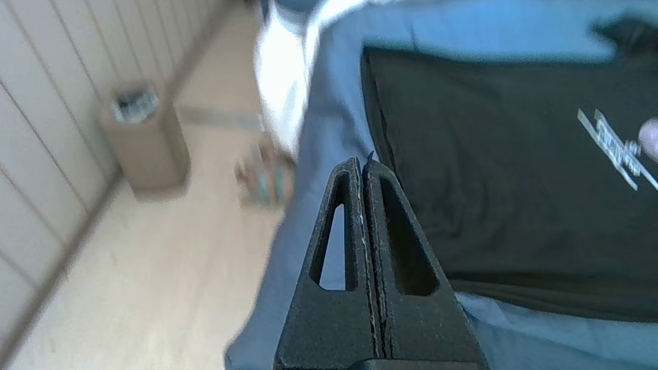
Quick one: depth of the garment @ column 511, row 203 (centimetres)? A rough figure will do.
Approx. 43 cm

How far is the surface at column 216, row 139 to the garment @ column 511, row 203 (centimetres)? A rough figure will do.
Approx. 113 cm

Measure how far the surface at column 405, row 334 and the surface at column 101, row 203 are from each other. In centimetres, please. A rough figure will do.
Approx. 134 cm

The surface at column 216, row 139 — depth (centimetres)? A rough figure will do.
Approx. 138 cm

which one is more distant the surface at column 405, row 334 or the surface at column 92, row 54
The surface at column 92, row 54

